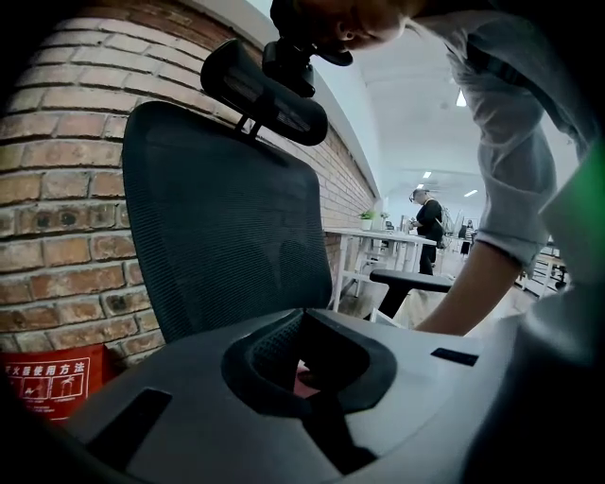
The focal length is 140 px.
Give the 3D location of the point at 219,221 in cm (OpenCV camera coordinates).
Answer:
(-15.2, -3.4, 23.2)

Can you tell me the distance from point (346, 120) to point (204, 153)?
2.784ft

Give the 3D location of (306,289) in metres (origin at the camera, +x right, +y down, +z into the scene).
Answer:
(0.006, 0.138, 0.389)

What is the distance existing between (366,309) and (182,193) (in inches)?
52.42

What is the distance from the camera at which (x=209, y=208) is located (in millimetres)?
218

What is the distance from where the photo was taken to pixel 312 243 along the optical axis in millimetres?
427

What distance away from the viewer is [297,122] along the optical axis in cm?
33.0

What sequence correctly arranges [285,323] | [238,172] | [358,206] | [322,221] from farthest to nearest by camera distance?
[358,206], [322,221], [238,172], [285,323]

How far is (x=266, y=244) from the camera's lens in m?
0.308

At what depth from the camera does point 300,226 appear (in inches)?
15.73

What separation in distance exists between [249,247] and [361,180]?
156.2 centimetres

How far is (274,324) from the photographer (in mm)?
83

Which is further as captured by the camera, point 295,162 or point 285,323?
point 295,162

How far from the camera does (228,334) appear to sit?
0.068 meters

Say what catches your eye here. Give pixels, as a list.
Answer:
- distant person (431, 217)

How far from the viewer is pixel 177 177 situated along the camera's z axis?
17.0 cm

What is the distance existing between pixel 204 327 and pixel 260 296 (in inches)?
4.77

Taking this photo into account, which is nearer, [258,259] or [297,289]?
[258,259]
